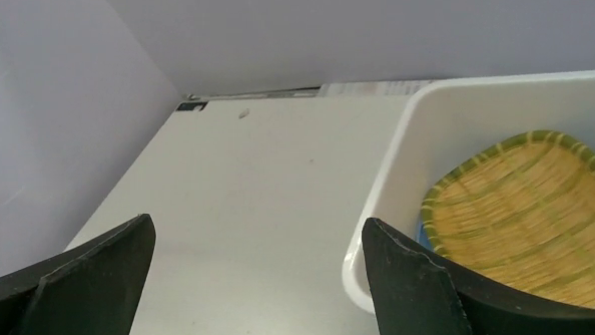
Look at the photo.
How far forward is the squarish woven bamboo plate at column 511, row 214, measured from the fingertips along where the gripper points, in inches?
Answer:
I'd say 5.7 inches.
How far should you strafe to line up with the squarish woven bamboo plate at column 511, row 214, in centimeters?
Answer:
24.8 centimeters right, roughly.
